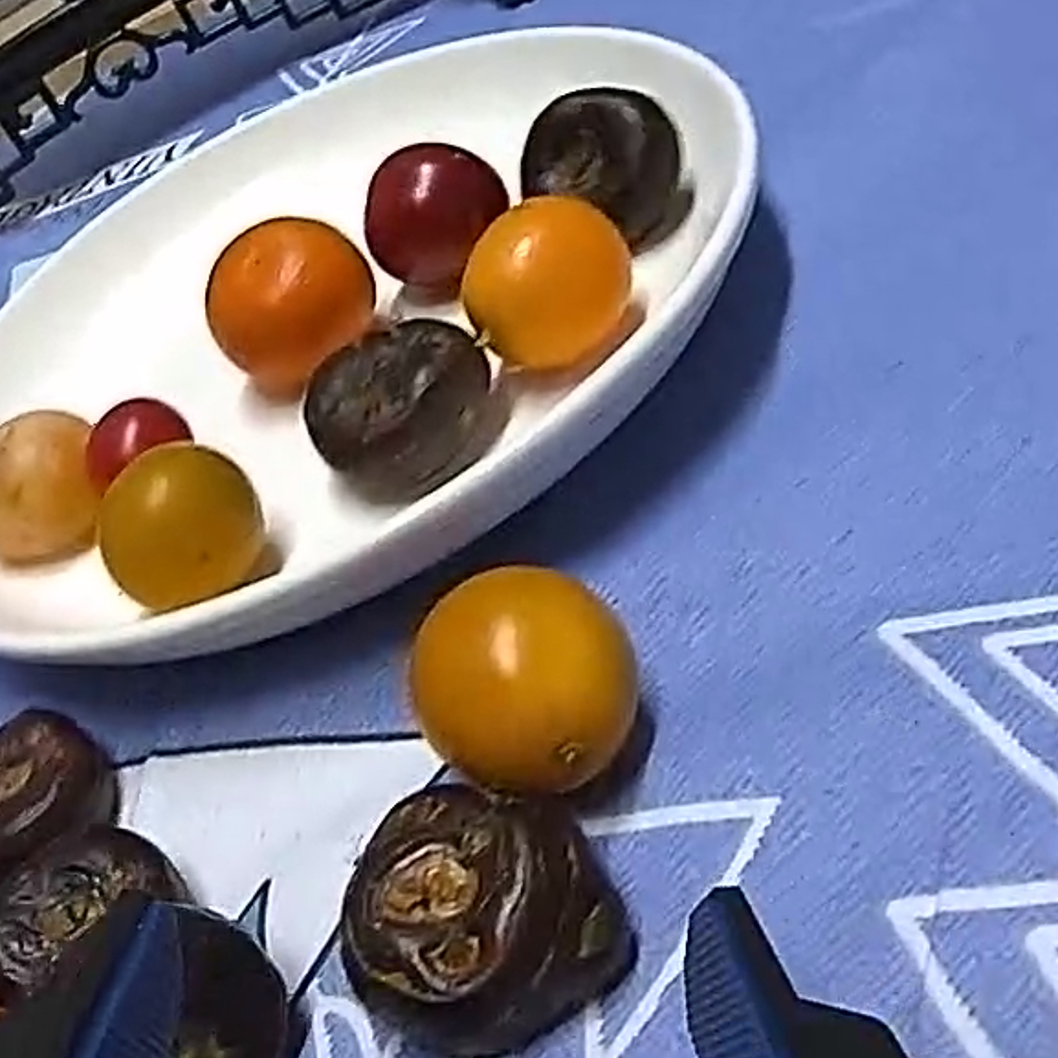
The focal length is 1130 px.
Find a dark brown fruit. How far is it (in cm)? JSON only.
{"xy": [37, 782], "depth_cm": 22.3}
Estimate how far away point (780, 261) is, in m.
0.259
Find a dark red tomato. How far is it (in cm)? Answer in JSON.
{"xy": [433, 193], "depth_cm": 26.8}
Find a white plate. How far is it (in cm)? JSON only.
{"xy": [109, 325], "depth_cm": 36.6}
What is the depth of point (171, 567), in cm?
23.1
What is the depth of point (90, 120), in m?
0.540
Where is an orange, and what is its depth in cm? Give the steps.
Pixel: (525, 690)
Edge pixels: (409, 680), (637, 680)
Apparent size = 637 − 409 = 228 px
True size ≈ 3.6 cm
Depth = focal length × true size / apparent size = 1130 × 3.6 / 228 = 17.8 cm
